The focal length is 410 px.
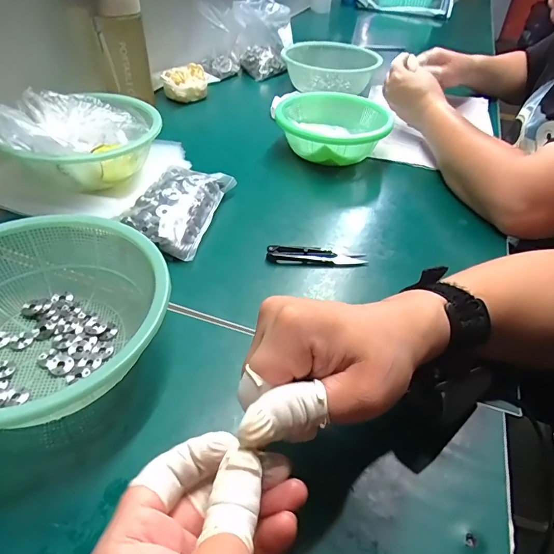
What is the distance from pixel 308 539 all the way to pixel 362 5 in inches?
68.78

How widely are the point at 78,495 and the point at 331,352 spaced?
183 millimetres

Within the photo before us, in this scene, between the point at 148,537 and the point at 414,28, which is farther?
the point at 414,28

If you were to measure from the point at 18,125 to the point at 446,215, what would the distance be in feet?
1.614

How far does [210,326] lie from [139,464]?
122mm

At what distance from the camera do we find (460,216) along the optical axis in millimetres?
506

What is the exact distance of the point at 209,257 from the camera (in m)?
0.416

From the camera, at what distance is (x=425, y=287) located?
278mm

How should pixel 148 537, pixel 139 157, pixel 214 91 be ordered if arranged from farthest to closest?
pixel 214 91, pixel 139 157, pixel 148 537

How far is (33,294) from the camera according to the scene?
0.360m

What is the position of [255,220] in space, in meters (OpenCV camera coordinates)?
(-0.024, -0.066, 0.475)

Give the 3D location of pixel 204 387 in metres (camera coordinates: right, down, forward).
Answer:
(-0.054, 0.083, 0.304)

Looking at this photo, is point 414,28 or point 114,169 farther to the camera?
point 414,28

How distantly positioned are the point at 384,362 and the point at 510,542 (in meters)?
0.141

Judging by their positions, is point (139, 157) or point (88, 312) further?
point (139, 157)

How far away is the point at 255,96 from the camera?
33.09 inches

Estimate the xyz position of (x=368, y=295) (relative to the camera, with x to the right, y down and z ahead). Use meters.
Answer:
(0.089, 0.018, 0.398)

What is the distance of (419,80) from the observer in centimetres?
61.1

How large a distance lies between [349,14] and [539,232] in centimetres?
149.7

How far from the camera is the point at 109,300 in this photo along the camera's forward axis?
364mm

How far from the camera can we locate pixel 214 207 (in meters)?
0.468

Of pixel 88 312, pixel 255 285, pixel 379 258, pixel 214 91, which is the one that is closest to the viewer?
pixel 88 312

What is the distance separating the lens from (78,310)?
353mm
